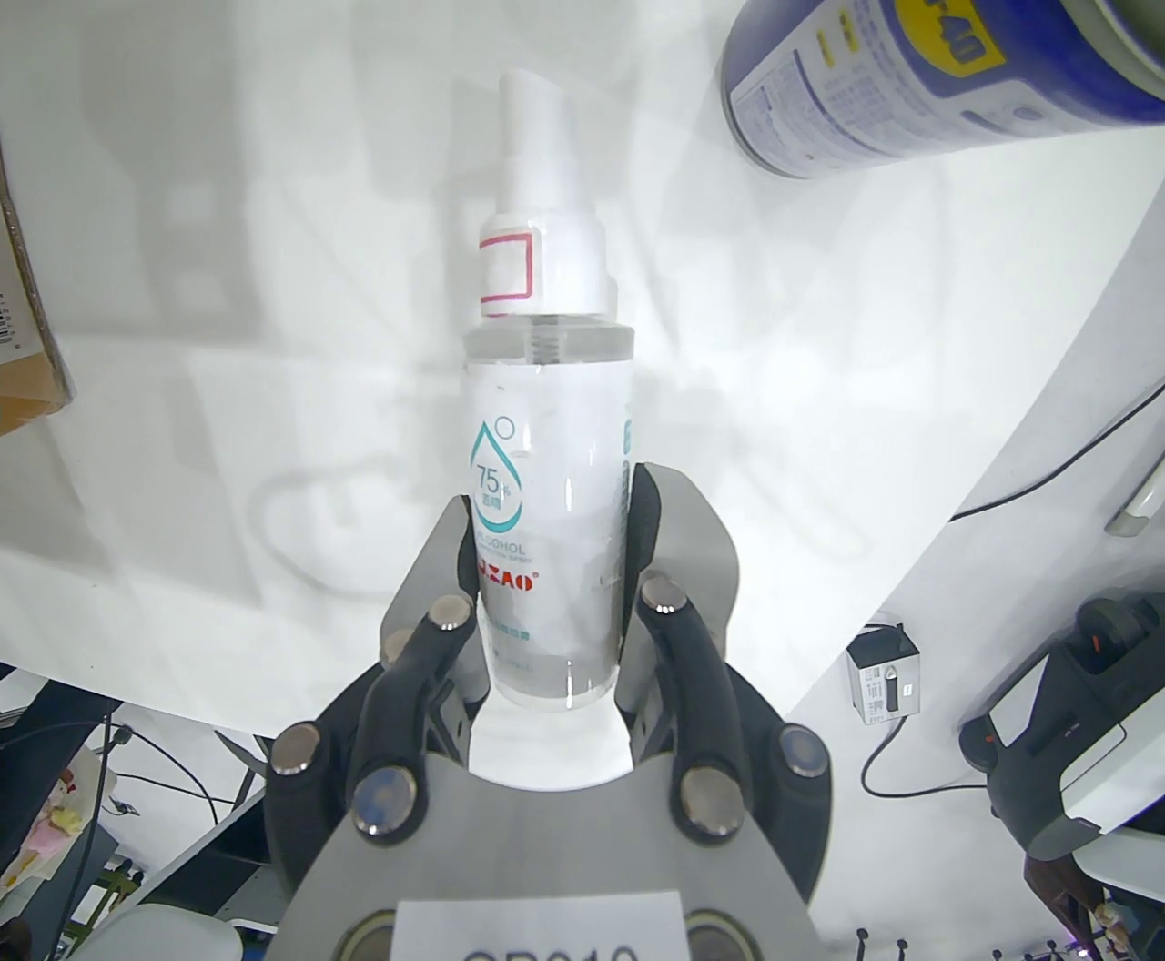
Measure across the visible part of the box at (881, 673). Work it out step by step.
Physical span ~ 14.1 cm
Edges: (850, 678), (919, 668)
Apparent span = sqrt((919 - 850)**2 + (678 - 668)**2) = 70 px
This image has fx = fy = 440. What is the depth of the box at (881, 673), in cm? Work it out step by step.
Distance = focal length * physical span / apparent span = 440 * 14.1 / 70 = 88.6 cm
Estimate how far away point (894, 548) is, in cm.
16.4
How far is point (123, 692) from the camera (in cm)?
26.1
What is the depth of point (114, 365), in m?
0.150
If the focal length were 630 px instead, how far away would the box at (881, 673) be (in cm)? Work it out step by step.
Distance = focal length * physical span / apparent span = 630 * 14.1 / 70 = 126.9 cm
